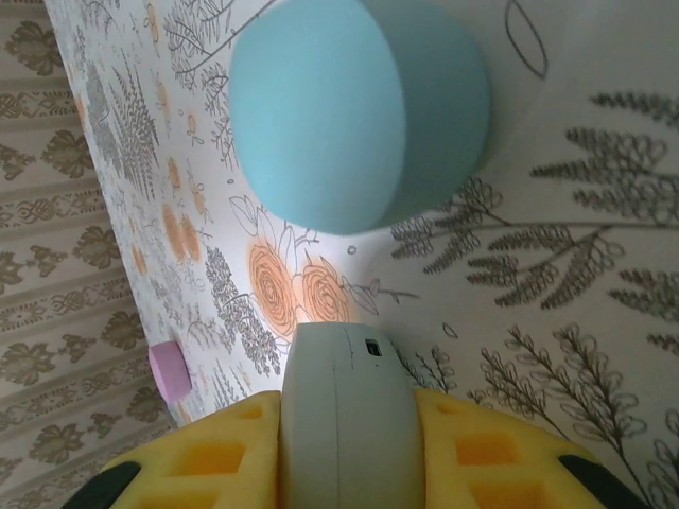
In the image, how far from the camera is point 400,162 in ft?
0.189

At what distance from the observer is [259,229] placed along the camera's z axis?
16.4 cm

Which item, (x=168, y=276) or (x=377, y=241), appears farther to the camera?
(x=168, y=276)

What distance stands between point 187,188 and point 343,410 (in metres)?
0.186

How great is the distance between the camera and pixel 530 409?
0.081 m

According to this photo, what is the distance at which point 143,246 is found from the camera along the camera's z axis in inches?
15.83

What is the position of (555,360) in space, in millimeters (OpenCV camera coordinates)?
(38, 19, 73)

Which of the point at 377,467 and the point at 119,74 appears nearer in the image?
the point at 377,467

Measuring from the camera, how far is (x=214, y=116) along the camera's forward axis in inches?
6.61

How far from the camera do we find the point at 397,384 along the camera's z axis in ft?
0.271

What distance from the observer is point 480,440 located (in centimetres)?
7.1

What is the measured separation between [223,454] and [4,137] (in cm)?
68.0

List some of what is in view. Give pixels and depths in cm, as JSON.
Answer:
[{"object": "pale egg-shaped case", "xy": [345, 414], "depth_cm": 7.4}]

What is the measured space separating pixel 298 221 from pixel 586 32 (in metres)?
0.056

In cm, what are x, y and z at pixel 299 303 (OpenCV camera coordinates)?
(-1.6, 1.8, 15.3)

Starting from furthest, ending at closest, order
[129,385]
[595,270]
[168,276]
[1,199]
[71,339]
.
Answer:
[129,385] > [71,339] > [1,199] > [168,276] > [595,270]

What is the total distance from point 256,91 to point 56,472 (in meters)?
0.798

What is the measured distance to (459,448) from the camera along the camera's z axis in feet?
0.226
